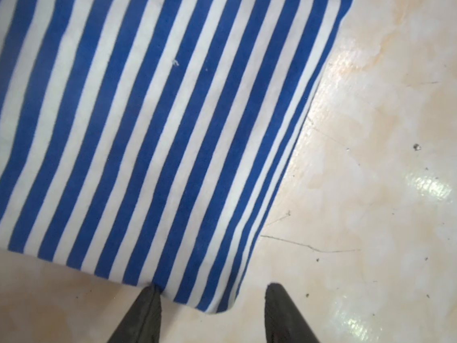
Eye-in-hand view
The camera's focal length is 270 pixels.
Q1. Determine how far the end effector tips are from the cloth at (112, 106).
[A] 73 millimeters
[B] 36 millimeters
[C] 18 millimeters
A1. [A]

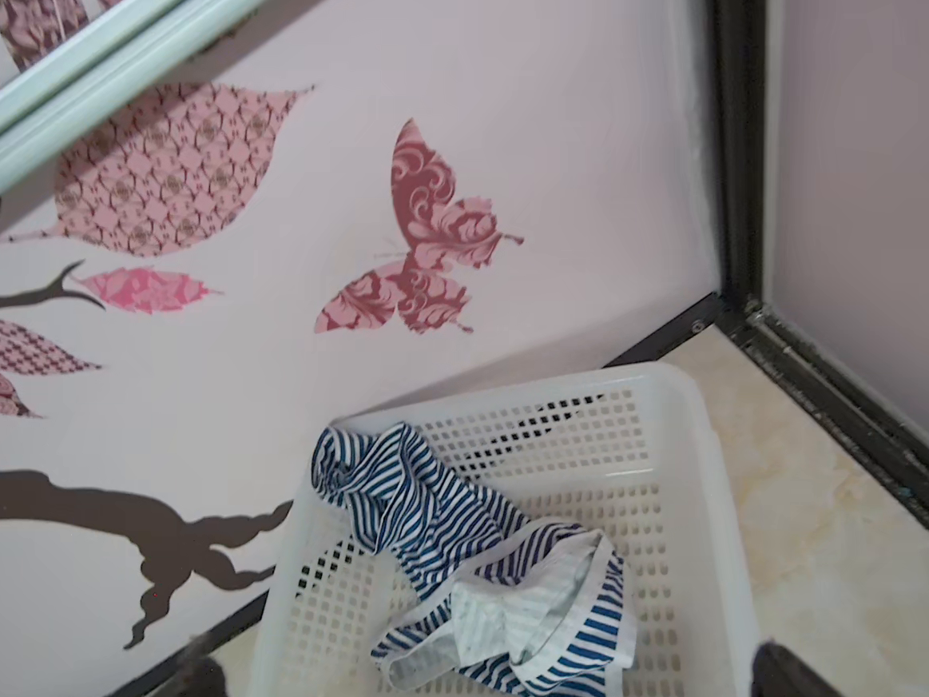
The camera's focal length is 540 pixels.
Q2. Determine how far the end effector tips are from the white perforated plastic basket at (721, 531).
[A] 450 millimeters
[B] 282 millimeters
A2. [B]

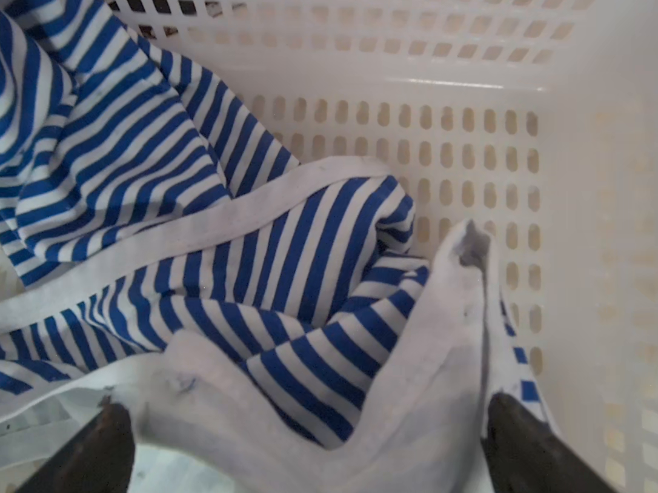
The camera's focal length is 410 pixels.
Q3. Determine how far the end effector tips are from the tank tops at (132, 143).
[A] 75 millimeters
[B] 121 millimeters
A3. [B]

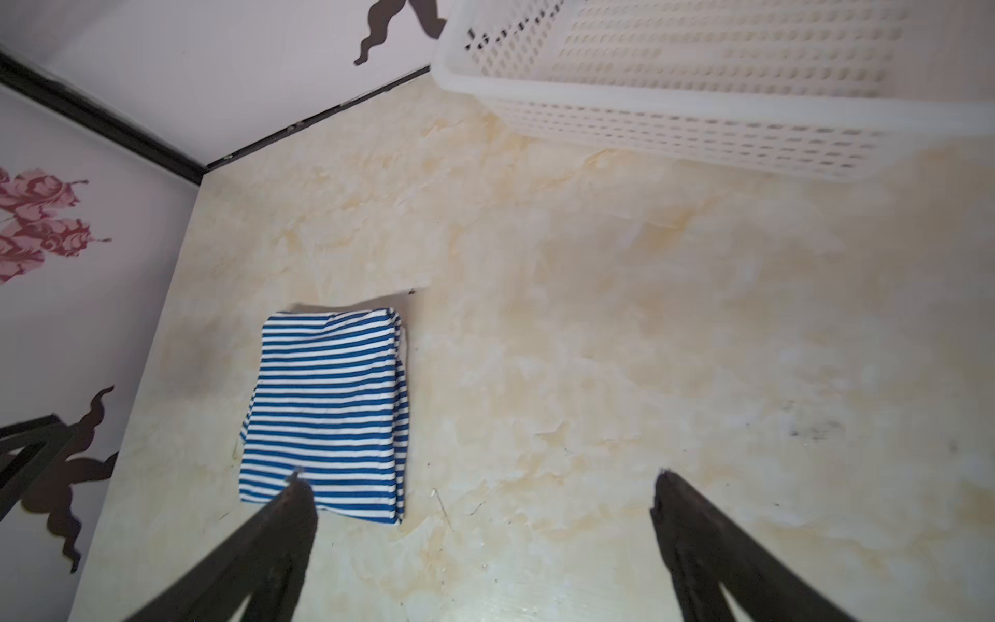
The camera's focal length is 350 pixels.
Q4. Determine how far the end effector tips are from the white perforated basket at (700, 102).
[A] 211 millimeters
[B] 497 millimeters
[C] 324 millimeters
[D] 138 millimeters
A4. [A]

